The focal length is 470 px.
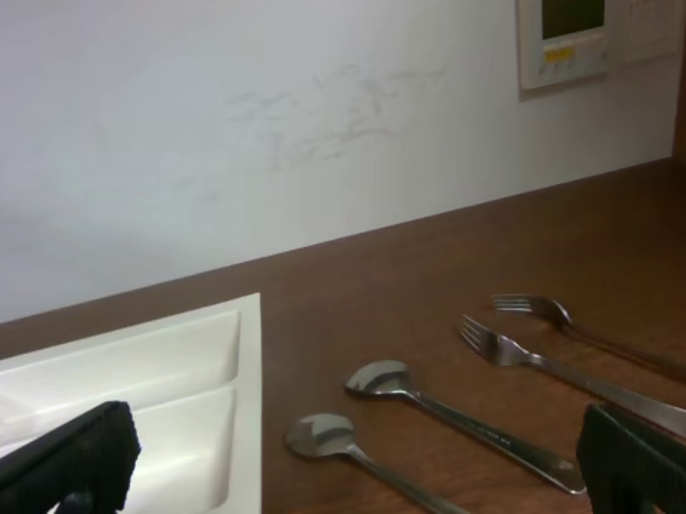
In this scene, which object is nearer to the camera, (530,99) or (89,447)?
(89,447)

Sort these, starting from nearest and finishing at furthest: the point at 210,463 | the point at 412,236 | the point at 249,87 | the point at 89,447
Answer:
the point at 89,447 < the point at 210,463 < the point at 249,87 < the point at 412,236

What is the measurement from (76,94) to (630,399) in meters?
0.609

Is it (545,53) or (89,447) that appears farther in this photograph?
(545,53)

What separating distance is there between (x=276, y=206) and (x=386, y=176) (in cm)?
15.2

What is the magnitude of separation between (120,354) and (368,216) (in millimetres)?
354

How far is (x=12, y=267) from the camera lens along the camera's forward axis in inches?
23.44

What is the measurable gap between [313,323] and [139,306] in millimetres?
253

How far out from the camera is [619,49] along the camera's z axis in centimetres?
59.2

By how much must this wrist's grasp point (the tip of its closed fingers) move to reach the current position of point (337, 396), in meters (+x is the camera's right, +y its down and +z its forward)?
(-0.005, 0.075, 0.272)

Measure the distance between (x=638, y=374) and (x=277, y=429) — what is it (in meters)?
0.263

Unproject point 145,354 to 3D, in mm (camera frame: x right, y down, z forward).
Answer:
(-176, 87, 416)

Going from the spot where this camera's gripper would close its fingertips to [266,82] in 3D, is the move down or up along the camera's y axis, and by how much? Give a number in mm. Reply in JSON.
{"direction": "up", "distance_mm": 242}

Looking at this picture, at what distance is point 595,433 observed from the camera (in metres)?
0.088

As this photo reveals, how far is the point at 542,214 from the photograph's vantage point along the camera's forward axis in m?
0.583

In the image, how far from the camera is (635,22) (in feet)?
1.908

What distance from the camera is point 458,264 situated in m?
0.516

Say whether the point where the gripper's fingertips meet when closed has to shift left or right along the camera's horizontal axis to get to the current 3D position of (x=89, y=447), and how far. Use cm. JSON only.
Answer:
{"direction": "left", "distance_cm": 4.5}

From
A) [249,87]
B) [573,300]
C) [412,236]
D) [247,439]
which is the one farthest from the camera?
[412,236]

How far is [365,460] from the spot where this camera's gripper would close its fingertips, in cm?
23.0

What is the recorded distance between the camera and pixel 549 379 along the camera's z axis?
0.335 metres

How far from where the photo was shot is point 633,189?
0.598m

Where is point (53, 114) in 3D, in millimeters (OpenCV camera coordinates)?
(-330, -162, 531)

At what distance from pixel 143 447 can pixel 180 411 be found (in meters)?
0.040

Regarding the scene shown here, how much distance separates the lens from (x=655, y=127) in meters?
0.651

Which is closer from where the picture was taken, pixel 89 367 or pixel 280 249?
pixel 89 367

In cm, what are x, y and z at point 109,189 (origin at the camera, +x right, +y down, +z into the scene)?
(-28.7, -8.4, 57.4)
